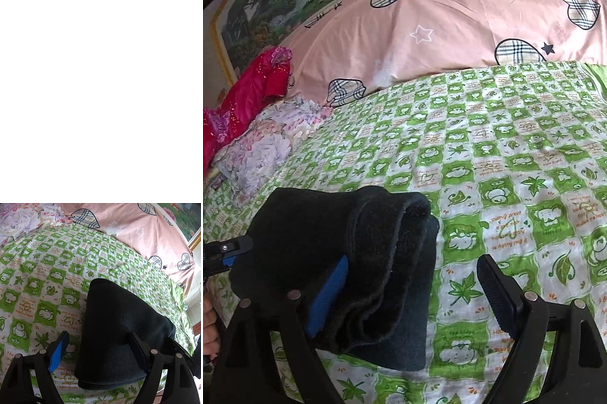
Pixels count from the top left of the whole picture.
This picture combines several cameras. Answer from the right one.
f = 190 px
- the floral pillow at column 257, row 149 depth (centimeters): 46.5
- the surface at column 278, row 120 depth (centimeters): 52.6
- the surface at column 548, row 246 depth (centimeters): 12.3
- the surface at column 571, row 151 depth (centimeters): 17.5
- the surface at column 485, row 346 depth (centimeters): 9.7
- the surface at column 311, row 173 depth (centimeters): 38.4
